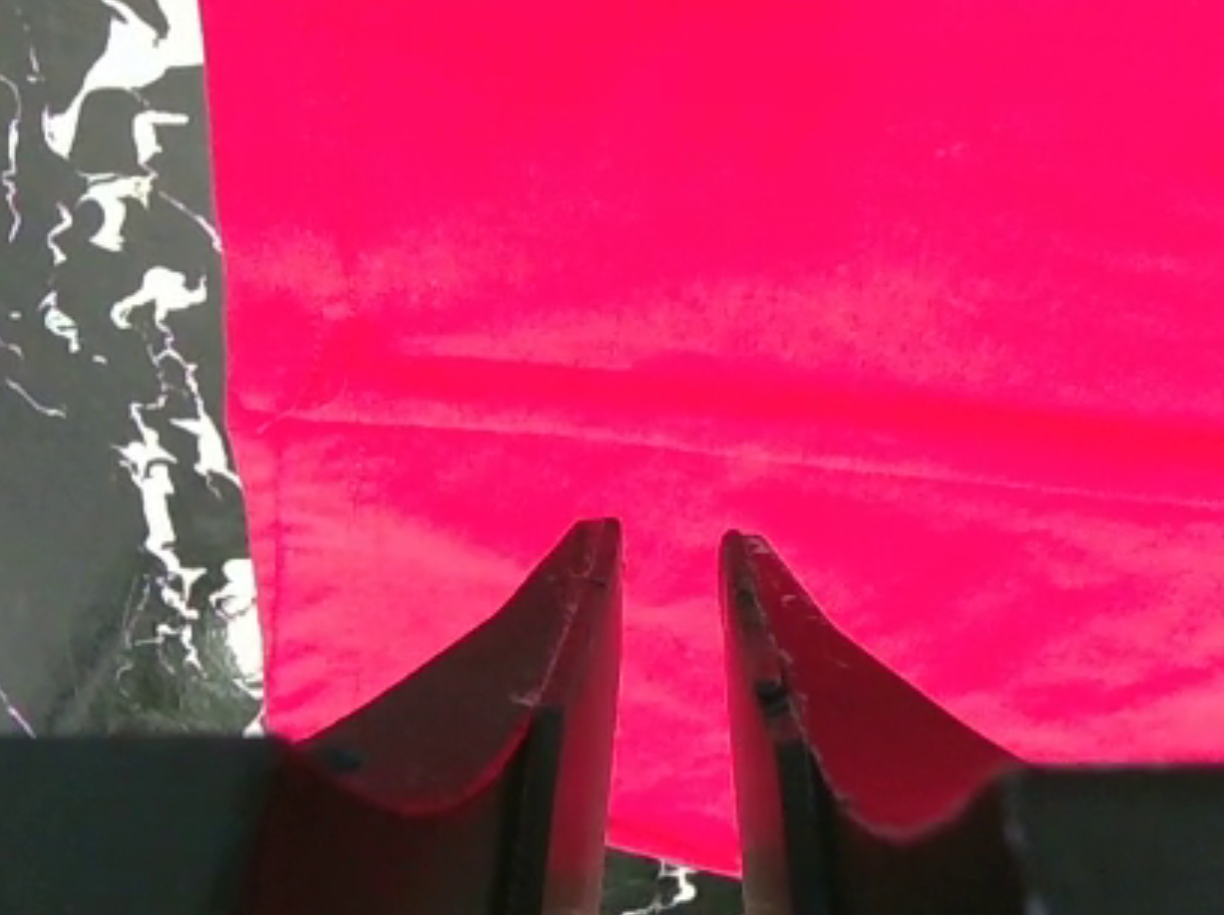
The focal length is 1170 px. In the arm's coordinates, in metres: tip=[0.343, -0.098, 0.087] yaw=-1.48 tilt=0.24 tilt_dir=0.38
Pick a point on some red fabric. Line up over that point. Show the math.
Red fabric: at (1013, 145)
Spot straight below the gripper: (704, 269)
Gap right in the image: about 0.049 m
Gap up in the image: about 0.028 m
Image right, in the arm's axes = (cos(yaw), sin(yaw)) = (cos(-1.48), sin(-1.48)) = (0.091, -0.996)
Image up, in the arm's axes = (-sin(yaw), cos(yaw)) = (0.996, 0.091)
Move = gap right * image right + gap up * image up = 0.049 * (0.091, -0.996) + 0.028 * (0.996, 0.091) = (0.032, -0.046) m
Goal = tip + move = (0.343, -0.098) + (0.032, -0.046) = (0.375, -0.144) m
Length of the move = sqrt(0.032^2 + (-0.046)^2) = 0.056 m
Already lined up (within 0.02 m)? 0.056 >= 0.02, so no
